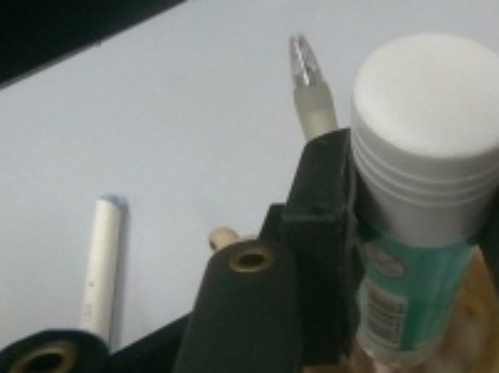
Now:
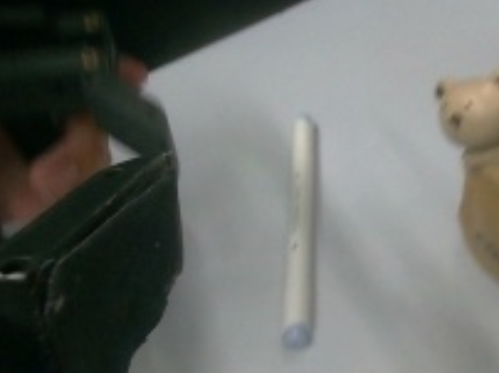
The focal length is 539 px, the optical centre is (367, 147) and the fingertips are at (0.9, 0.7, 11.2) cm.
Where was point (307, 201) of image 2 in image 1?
[102, 319]
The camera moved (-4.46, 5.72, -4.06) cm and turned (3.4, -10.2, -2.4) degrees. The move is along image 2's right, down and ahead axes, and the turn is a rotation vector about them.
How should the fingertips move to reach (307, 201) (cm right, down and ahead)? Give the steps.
Match in image 1: (102, 319)
Lens distortion: small
Corrected for the turn = (102, 319) rotated by (-3.4, 10.2, 2.4) degrees = (202, 333)
Parallax in y = 333 - 201 = 132 px
Pixels from centre = 333 - 147 = 186 px
Depth = (focal length * move down - pixels from centre * move ahead) / parallax = (539 * 5.72 - 186 * (-4.06)) / 132 = (3083.08 - (-755.16)) / 132 = 3838.24 / 132 = 29.1 cm
Right of the camera = (x - centre x) * depth / focal length = (307 - 367) * 29.1 / 539 = -3.2 cm
Down from the camera = (y - centre y) * depth / focal length = (201 - 147) * 29.1 / 539 = 2.9 cm
Offset = (right, down, depth) - fingertips = (-3.2, 2.9, 29.1) - (0.9, 0.7, 11.2) = (-4.1, 2.2, 17.9) cm
Would closing now pinch that exact spot? no
